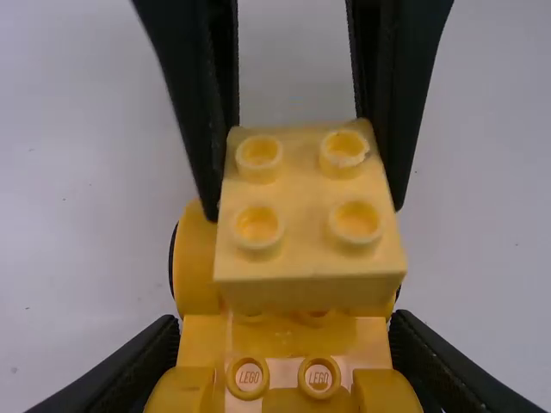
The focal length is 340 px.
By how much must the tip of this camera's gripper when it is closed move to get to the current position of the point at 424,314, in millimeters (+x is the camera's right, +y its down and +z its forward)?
(44, -1, 10)

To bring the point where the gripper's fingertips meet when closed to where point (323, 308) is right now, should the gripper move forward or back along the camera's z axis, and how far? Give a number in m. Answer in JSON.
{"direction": "back", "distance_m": 0.027}

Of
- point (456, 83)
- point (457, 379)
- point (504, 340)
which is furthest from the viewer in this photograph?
point (456, 83)

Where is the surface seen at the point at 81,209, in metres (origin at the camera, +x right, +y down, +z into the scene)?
(-0.077, 0.000, 0.127)

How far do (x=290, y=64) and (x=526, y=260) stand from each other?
136mm

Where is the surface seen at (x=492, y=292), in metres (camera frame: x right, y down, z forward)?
(0.068, 0.027, 0.109)

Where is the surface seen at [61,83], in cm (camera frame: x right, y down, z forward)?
(-11.1, -6.4, 16.7)

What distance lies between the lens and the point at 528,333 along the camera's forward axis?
10.2 cm

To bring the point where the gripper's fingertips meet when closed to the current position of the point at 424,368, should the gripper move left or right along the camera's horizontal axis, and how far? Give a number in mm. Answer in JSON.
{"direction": "right", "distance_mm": 30}

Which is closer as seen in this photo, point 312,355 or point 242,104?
point 312,355

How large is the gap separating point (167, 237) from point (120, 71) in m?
0.105

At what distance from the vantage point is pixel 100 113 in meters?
0.155

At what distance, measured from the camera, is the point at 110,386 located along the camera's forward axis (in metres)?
0.059

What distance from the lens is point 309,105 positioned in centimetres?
15.7

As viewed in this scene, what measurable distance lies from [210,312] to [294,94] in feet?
0.376

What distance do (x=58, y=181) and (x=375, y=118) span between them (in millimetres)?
128

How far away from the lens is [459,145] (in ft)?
0.470

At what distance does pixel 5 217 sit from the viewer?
0.125 m

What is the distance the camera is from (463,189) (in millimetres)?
131

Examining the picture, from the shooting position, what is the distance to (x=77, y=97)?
0.161 m

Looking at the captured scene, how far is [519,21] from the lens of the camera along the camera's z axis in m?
0.196

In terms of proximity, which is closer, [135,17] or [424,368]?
[424,368]

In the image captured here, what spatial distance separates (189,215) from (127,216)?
0.050 meters

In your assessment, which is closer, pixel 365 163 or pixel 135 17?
pixel 365 163

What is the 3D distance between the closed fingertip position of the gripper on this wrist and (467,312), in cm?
5.9

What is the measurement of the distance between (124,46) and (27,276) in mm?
133

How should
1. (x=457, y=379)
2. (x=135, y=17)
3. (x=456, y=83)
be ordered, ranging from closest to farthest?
(x=457, y=379), (x=456, y=83), (x=135, y=17)
